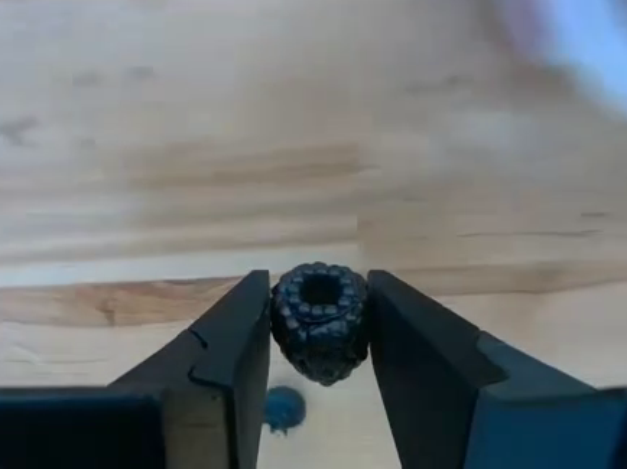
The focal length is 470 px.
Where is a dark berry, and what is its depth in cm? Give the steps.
Pixel: (321, 321)
Opposite edges: (318, 263), (321, 384)
Span in the image = sqrt((321 - 318)**2 + (384 - 263)**2) = 121 px
Physical span ~ 2.6 cm
Distance = focal length * physical span / span in the image = 470 * 2.6 / 121 = 10.1 cm
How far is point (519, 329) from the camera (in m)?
0.154
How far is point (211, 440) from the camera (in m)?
0.050
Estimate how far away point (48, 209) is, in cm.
14.7
